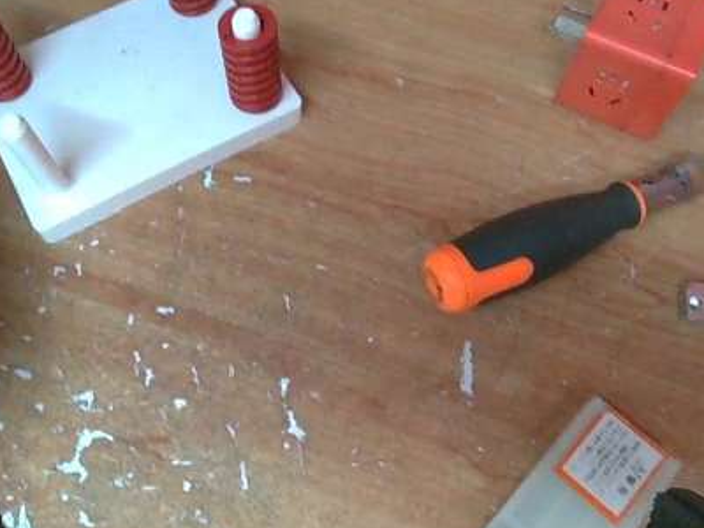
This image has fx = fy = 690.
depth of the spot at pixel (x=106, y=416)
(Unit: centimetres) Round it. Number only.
32

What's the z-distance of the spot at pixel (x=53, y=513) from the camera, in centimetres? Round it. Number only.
31

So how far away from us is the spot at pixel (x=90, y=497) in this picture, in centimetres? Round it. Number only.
31

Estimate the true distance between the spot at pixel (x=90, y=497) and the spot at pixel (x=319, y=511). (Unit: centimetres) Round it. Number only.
11

